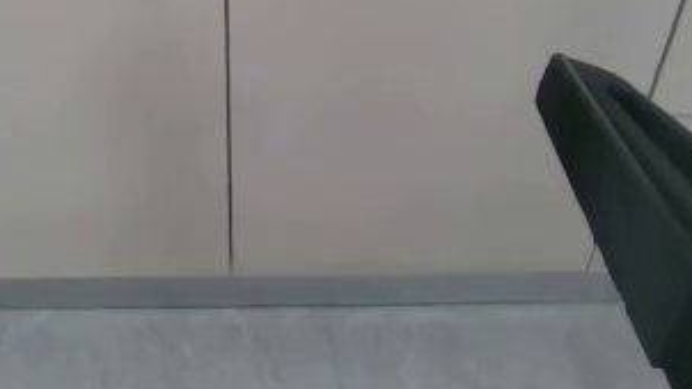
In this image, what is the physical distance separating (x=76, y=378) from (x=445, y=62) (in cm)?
56.6

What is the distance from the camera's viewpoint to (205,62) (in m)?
0.67

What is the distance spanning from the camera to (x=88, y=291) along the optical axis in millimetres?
909

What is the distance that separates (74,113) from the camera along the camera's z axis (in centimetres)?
68.0

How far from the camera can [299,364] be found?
36.49 inches

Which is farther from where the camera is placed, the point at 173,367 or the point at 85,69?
the point at 173,367

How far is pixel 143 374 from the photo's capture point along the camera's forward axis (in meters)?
0.89

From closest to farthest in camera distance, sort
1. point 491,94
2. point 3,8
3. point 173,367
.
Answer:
point 3,8, point 491,94, point 173,367

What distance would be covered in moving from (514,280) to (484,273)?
74 millimetres

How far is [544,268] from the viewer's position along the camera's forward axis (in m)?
0.93

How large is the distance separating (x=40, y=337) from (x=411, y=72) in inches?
22.23

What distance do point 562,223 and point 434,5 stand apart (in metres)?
0.33

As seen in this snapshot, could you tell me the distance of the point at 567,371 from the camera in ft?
3.19

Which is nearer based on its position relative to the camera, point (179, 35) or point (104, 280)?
point (179, 35)

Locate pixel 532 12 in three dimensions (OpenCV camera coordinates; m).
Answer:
(0.163, -0.164, 0.692)

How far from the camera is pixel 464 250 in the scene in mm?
893

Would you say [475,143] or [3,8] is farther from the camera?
[475,143]

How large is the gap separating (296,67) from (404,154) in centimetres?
15.8

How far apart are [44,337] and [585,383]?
65.9cm

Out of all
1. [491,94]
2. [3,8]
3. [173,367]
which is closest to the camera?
[3,8]

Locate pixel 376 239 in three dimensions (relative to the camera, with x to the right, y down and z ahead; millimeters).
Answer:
(29, 50, 863)

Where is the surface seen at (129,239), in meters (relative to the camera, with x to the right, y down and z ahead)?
(-0.243, 0.051, 0.805)

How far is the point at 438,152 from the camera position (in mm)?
787
